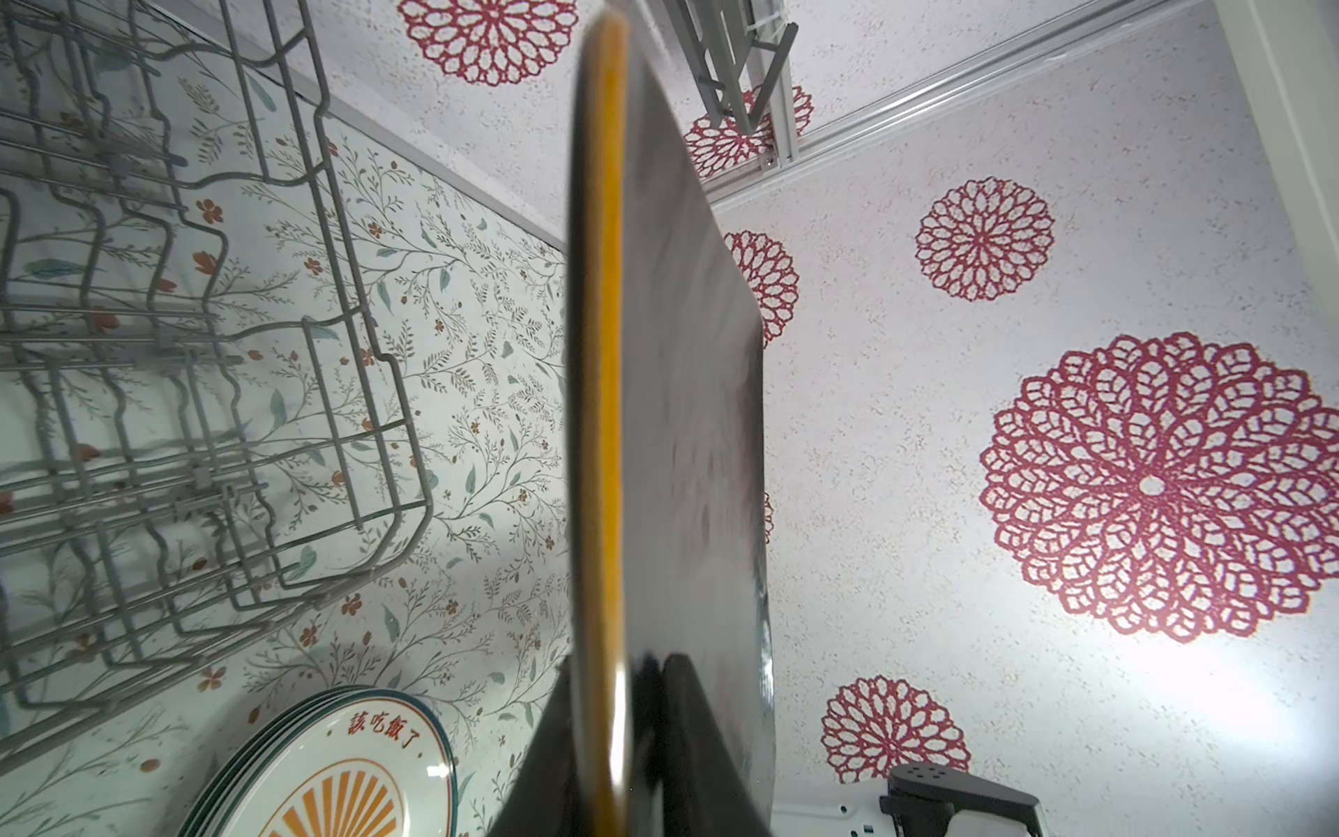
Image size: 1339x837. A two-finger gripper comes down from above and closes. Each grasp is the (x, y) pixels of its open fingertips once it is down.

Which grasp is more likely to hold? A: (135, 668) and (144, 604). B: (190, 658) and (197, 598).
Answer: A

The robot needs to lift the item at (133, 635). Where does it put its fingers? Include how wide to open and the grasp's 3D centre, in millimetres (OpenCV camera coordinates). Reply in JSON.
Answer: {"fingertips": [[126, 608], [151, 667]], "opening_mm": 34, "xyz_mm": [-272, 116, 259]}

